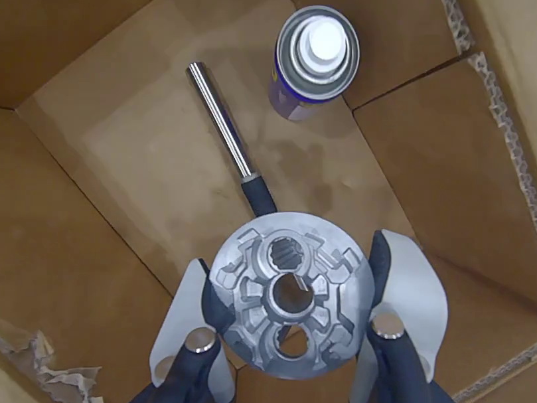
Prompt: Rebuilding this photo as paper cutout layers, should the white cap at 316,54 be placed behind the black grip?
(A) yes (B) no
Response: B

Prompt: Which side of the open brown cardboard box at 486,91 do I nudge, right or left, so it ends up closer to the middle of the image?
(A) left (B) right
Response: B

